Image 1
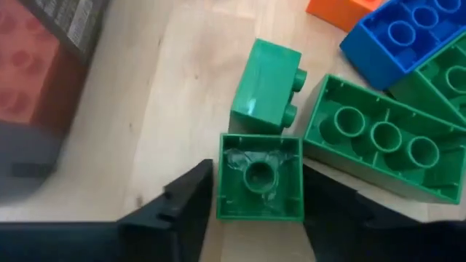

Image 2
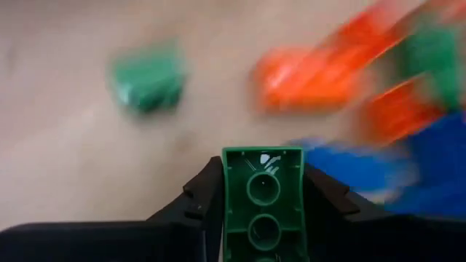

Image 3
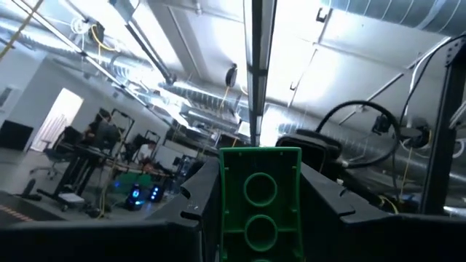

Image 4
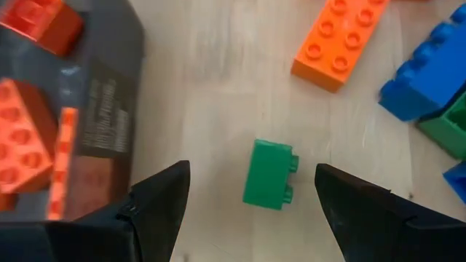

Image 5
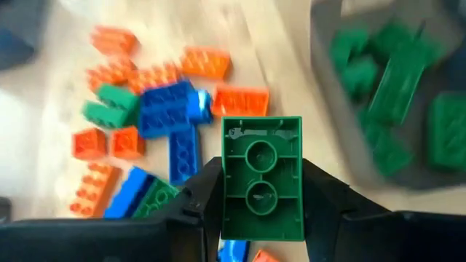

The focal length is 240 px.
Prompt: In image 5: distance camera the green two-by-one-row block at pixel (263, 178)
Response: about 3.7 inches

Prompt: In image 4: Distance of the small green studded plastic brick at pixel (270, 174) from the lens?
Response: about 4.6 inches

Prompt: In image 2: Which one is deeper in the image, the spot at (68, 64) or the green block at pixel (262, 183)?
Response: the spot at (68, 64)

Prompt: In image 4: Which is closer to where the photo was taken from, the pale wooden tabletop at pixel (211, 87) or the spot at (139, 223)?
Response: the spot at (139, 223)

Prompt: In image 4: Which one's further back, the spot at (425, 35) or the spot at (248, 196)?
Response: the spot at (425, 35)

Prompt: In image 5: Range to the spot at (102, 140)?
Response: about 12.1 inches

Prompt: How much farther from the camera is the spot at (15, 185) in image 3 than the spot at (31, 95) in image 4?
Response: 139.0 inches

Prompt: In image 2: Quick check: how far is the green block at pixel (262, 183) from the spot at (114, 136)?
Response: about 3.5 inches

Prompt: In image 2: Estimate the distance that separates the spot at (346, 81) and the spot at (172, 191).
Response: about 5.0 inches

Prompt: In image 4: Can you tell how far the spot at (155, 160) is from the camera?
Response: about 6.1 inches

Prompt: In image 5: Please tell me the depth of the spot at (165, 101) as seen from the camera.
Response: about 11.5 inches

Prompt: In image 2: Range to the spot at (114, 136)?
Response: about 5.2 inches

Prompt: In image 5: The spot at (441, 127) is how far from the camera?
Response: about 8.7 inches

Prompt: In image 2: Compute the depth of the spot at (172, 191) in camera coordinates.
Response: about 5.3 inches

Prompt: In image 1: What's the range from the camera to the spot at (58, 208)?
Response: about 4.1 inches

